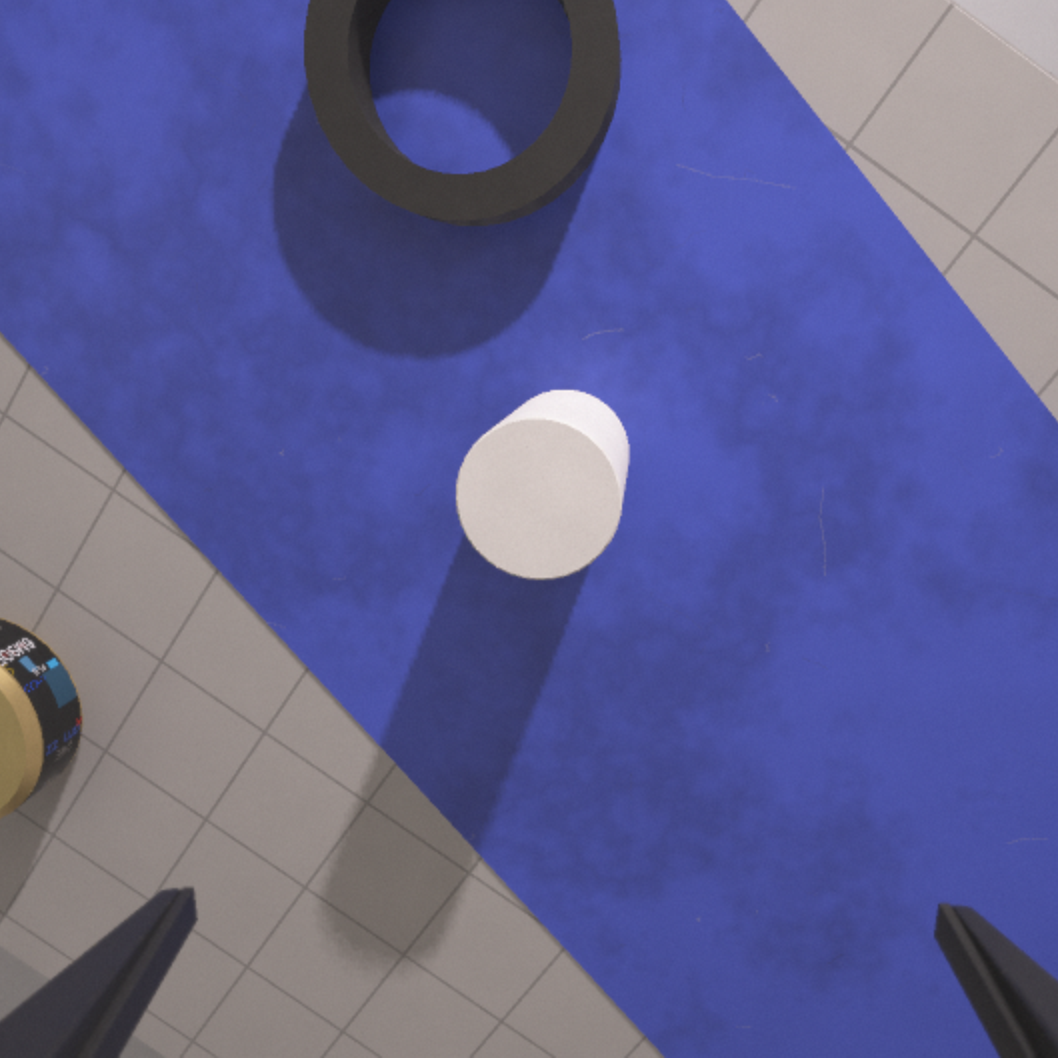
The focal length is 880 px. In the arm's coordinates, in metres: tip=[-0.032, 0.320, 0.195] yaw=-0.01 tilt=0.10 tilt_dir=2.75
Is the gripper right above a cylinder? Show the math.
Cylinder: pixel (545, 487)
Where the gripper would land: (623, 503)
Offset right in the picture ≈ -0.021 m
Offset up in the picture ≈ 0.023 m
Picture right, in the arm's axes = (cos(yaw), sin(yaw)) = (cos(-0.01), sin(-0.01)) = (1.000, -0.010)
Picture up, in the arm's axes = (-sin(yaw), cos(yaw)) = (0.010, 1.000)
Move = offset right · picture right + offset up · picture up = -0.021 · (1.000, -0.010) + 0.023 · (0.010, 1.000) = (-0.021, 0.023) m
New position = tip + move = (-0.032, 0.320) + (-0.021, 0.023) = (-0.053, 0.343) m
Distance to move = √((-0.021)² + 0.023²) = 0.031 m
Lined up (within 0.02 m)? 0.031 ≥ 0.02, so no
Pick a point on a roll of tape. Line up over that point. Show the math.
Roll of tape: pixel (349, 89)
Where the gripper would land: (623, 503)
Offset right in the picture ≈ -0.096 m
Offset up in the picture ≈ 0.146 m
Picture right, in the arm's axes = (cos(yaw), sin(yaw)) = (cos(-0.01), sin(-0.01)) = (1.000, -0.010)
Picture up, in the arm's axes = (-sin(yaw), cos(yaw)) = (0.010, 1.000)
Move = offset right · picture right + offset up · picture up = -0.096 · (1.000, -0.010) + 0.146 · (0.010, 1.000) = (-0.095, 0.147) m
New position = tip + move = (-0.032, 0.320) + (-0.095, 0.147) = (-0.127, 0.467) m
Distance to move = √((-0.095)² + 0.147²) = 0.175 m
Lined up to begin with (within 0.02 m)? 0.175 ≥ 0.02, so no
